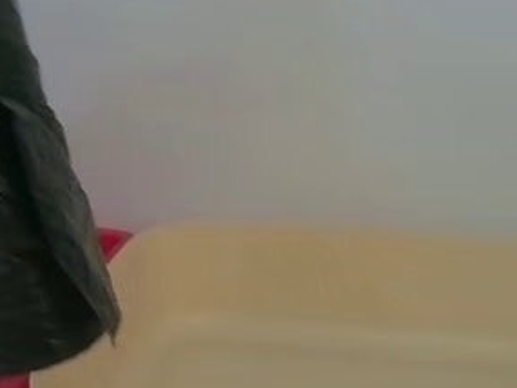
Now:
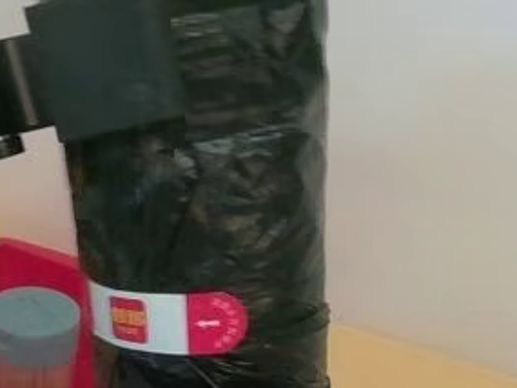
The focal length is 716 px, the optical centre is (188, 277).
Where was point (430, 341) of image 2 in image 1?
[298, 224]
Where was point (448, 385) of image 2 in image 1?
[313, 249]
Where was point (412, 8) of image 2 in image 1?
out of view
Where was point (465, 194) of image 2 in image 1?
[294, 91]
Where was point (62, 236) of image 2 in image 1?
out of view
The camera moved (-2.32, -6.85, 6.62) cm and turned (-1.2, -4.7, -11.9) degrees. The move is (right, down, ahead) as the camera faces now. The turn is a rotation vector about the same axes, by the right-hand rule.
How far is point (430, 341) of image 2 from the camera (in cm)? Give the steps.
Match in image 1: (298, 224)
Lens distortion: small
Without the rotation = (298, 224) rotated by (1.2, 4.7, 11.9) degrees = (369, 238)
Shift in y = 238 - 341 = -103 px
Pixels from centre = 238 - 277 = -39 px
Depth = (focal length * move down - pixels from centre * move ahead) / shift = (716 * (-6.85) - (-39) * 6.62) / (-103) = (-4904.6 - (-258.18)) / (-103) = -4646.42 / (-103) = 45.1 cm
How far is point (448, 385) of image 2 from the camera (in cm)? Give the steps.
Match in image 1: (313, 249)
Lens distortion: small
Without the rotation = (313, 249) rotated by (1.2, 4.7, 11.9) degrees = (379, 266)
Shift in y = 266 - 385 = -119 px
Pixels from centre = 266 - 277 = -11 px
Depth = (focal length * move down - pixels from centre * move ahead) / shift = (716 * (-6.85) - (-11) * 6.62) / (-119) = (-4904.6 - (-72.82)) / (-119) = -4831.78 / (-119) = 40.6 cm
